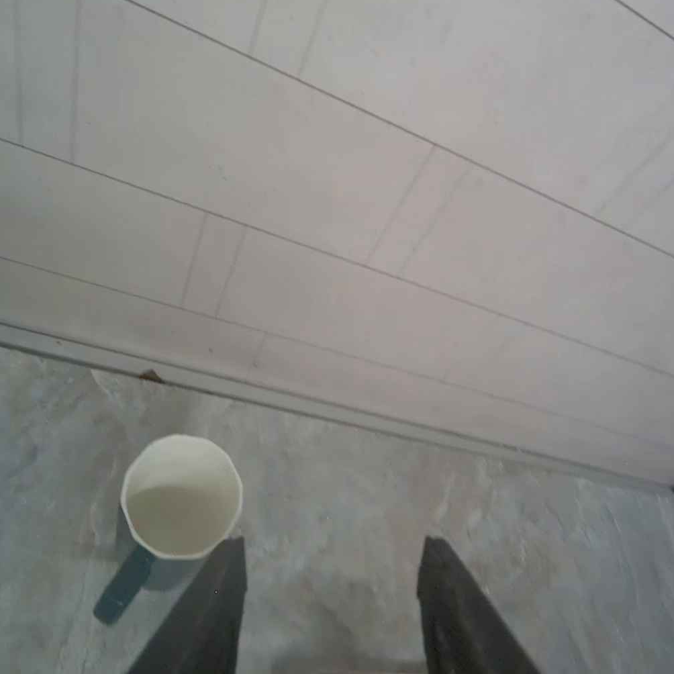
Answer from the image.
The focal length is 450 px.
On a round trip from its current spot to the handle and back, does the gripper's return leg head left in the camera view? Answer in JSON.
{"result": "no"}
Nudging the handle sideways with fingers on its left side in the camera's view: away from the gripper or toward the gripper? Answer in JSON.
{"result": "toward the gripper"}
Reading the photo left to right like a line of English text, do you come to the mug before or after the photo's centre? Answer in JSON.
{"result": "before"}
